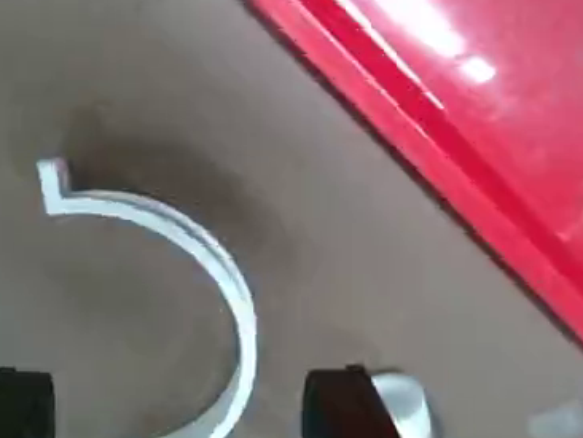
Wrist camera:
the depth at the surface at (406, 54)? I'd say 28.1 cm.
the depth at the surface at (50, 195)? I'd say 27.0 cm.
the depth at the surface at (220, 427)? I'd say 31.7 cm.
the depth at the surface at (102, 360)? I'd say 32.5 cm.
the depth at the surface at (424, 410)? I'd say 32.6 cm.
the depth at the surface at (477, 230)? I'd say 29.2 cm.
